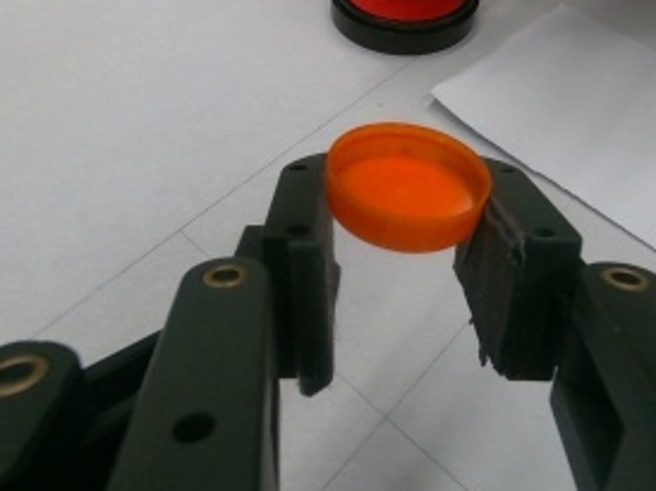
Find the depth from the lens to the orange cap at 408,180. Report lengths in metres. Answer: Looks like 0.104 metres.
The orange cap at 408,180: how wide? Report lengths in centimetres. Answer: Something like 3.2 centimetres.
